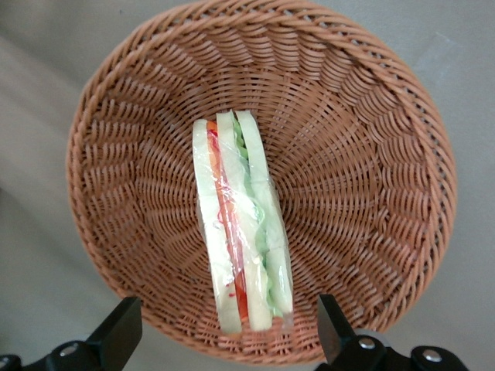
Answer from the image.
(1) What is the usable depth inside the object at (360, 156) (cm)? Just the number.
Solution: 4.7
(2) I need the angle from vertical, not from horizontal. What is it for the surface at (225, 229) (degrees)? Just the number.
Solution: 47
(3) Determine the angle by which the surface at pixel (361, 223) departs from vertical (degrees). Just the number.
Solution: 88
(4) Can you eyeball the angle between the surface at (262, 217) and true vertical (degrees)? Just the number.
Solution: 40
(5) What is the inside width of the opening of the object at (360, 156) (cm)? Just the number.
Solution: 27.5
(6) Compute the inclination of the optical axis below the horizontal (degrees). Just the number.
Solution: 70
